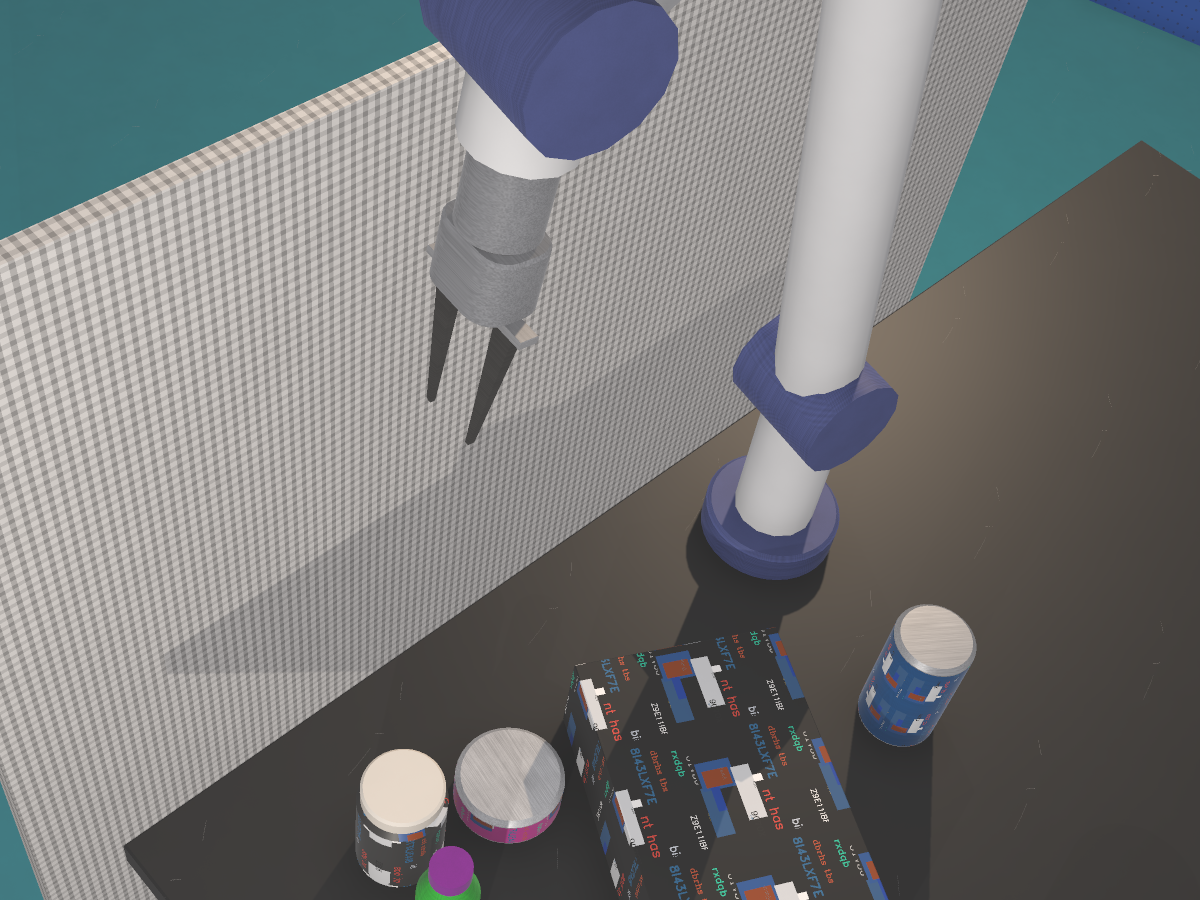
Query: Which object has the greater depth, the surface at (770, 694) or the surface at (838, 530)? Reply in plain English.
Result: Probably the surface at (838, 530).
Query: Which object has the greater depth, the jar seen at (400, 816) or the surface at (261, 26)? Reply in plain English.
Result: Probably the surface at (261, 26).
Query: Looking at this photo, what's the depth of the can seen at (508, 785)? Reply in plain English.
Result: The depth is 4 ft.
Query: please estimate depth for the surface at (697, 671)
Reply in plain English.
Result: Close to 4 ft.
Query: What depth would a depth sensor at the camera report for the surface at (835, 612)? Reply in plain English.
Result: Around 5 ft.
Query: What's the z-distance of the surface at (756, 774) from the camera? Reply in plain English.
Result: Its depth is about 4 ft.
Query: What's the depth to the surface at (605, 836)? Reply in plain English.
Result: About 4 ft.
